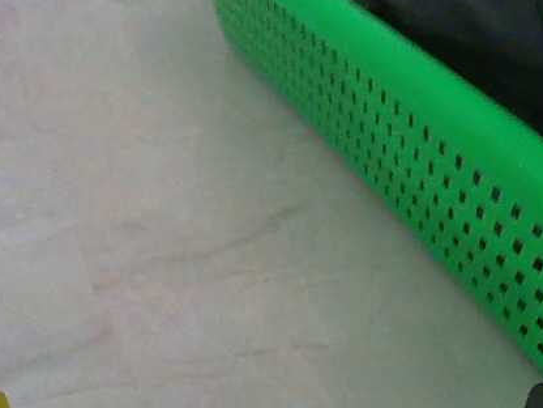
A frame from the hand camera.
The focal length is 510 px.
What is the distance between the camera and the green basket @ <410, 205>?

19.4 cm

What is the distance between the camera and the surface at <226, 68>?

31.5 cm

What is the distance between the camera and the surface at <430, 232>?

19.0 cm

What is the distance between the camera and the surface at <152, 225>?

22.7 cm

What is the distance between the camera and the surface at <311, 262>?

21.0 cm

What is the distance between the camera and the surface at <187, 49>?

33.3 cm

